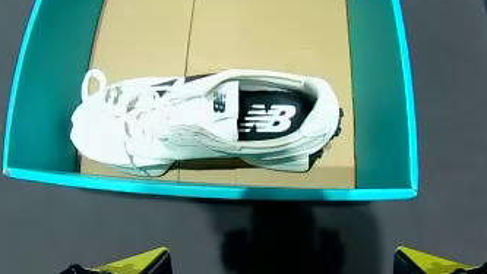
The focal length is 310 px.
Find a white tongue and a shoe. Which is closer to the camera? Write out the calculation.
White tongue: at (220, 113), depth ≈ 25.6 cm
Shoe: at (271, 119), depth ≈ 31.4 cm
Depths: 25.6 < 31.4
Answer: white tongue
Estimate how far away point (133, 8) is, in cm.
37.1
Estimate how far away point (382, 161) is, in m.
0.29
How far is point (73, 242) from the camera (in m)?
0.33
